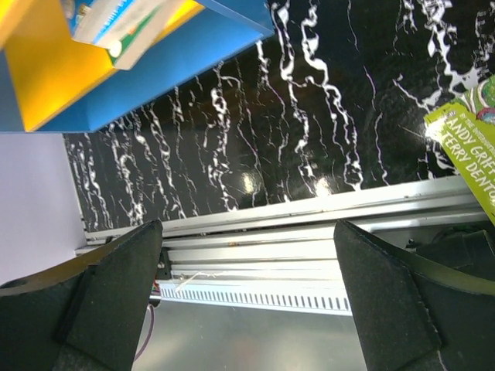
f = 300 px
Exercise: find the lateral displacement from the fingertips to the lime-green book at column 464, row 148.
The lateral shift required before the jaws line up with the lime-green book at column 464, row 148 is 21.7cm right.
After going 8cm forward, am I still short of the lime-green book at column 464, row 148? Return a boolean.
true
